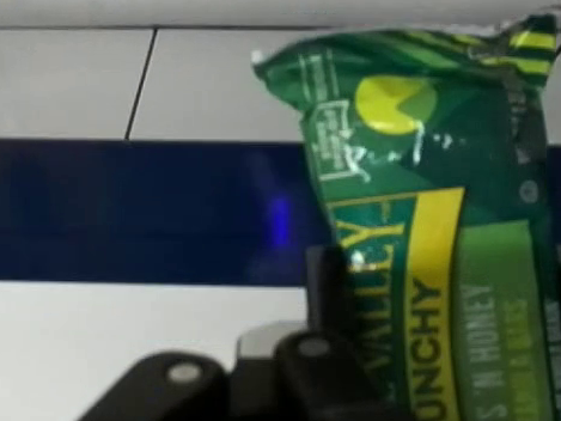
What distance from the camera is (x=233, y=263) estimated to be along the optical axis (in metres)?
0.291

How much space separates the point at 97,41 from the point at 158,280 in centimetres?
74.2

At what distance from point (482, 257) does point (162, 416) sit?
0.222 feet

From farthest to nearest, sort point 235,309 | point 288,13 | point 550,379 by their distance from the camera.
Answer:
point 288,13, point 235,309, point 550,379

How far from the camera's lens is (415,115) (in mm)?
152

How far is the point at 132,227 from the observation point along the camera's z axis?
0.996 ft

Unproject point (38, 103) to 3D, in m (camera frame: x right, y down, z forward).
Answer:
(-0.250, -0.111, 0.905)

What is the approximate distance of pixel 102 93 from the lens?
3.002 feet

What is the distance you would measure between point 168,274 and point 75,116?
638 millimetres

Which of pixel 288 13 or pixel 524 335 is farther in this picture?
pixel 288 13

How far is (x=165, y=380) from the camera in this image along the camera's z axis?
117 mm

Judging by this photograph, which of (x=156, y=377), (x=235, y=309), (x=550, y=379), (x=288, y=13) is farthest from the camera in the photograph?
(x=288, y=13)

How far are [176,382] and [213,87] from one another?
2.674 ft

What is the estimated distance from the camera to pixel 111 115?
89.0 cm

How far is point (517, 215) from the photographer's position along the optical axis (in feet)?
0.496

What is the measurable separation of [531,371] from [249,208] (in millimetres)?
170

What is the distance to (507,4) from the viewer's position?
37.14 inches

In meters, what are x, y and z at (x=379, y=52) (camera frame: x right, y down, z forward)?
(0.018, -0.028, 0.154)

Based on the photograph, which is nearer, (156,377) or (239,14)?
(156,377)

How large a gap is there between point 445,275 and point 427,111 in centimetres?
2.9

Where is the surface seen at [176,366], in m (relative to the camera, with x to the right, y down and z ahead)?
(-0.014, 0.022, 0.121)

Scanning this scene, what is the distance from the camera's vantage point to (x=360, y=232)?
0.155m

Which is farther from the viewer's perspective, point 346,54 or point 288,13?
point 288,13
